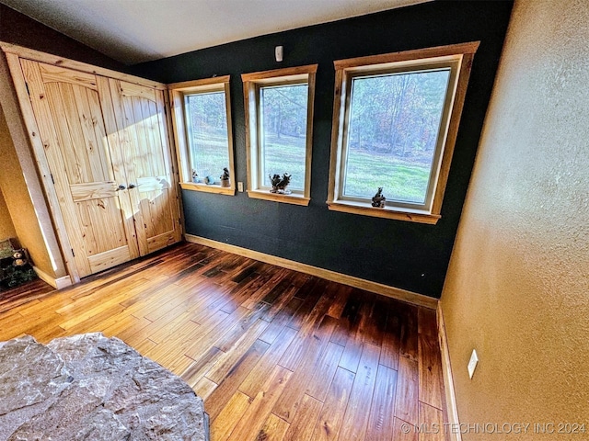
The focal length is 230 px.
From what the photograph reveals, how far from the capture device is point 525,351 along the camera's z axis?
2.48 feet

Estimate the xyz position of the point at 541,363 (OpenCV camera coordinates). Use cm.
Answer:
(72, 42, 67)

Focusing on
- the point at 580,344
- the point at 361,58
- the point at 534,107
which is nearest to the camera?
the point at 580,344

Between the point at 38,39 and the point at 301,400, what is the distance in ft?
13.7

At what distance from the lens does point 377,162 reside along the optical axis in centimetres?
223

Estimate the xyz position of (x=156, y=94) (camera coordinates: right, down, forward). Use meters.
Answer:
(-1.74, -1.60, 2.92)

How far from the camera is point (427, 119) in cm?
197

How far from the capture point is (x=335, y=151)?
228cm

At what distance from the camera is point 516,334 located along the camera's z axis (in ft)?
2.71

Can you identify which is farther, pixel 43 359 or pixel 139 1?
pixel 139 1

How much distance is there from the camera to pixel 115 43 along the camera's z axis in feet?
8.89

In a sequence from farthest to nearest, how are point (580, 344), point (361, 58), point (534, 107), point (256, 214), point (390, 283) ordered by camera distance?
point (256, 214), point (390, 283), point (361, 58), point (534, 107), point (580, 344)

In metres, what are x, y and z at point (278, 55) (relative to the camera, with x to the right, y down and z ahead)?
(-0.16, -1.63, 2.28)

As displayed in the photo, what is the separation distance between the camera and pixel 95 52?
2895 mm

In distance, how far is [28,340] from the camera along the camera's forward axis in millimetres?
1424

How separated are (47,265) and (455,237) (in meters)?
3.97

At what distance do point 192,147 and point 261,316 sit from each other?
2.54m

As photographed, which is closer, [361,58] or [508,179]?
[508,179]

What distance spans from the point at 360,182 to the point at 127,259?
9.65 feet

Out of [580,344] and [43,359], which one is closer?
[580,344]

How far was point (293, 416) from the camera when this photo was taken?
1.28 meters

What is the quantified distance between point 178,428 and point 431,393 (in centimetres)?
144

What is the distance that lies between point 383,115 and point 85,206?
314 centimetres
